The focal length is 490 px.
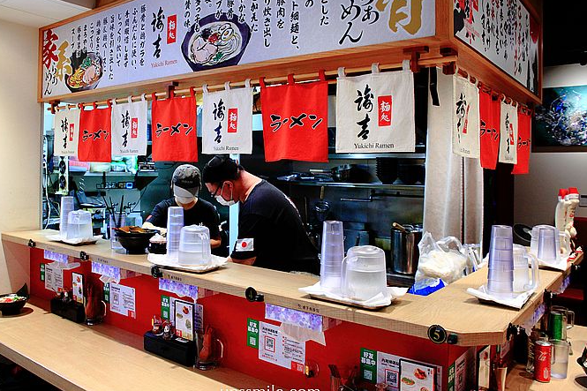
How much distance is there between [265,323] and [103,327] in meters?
1.41

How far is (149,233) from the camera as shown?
3.06m

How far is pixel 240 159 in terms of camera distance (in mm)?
5961

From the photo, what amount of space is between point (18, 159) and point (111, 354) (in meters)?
2.13

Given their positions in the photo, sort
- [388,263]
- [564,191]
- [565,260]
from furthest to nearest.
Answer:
[388,263] → [564,191] → [565,260]

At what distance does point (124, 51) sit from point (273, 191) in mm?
1470

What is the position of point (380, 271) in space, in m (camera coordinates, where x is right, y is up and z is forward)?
(0.35, -0.30, 1.95)

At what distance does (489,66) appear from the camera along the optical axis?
291cm

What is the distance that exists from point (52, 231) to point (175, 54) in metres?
1.91

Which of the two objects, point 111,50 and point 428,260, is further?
point 111,50

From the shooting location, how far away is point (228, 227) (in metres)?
5.77

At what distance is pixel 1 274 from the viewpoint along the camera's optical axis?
12.7 feet

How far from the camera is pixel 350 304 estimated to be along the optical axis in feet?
6.25

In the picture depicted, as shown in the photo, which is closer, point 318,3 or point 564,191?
point 318,3

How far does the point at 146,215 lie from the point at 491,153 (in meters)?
4.14

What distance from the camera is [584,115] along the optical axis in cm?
593

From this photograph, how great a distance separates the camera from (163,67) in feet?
10.4

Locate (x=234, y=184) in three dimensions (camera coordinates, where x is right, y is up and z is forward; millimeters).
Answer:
(-474, 91, 3875)

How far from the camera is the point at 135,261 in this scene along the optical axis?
9.10 feet

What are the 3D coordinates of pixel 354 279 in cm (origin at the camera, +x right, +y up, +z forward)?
(24, -33, 193)

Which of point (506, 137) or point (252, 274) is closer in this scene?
point (252, 274)

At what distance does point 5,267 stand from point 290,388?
2.85 meters

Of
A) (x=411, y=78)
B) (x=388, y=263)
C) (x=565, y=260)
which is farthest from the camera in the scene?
(x=388, y=263)
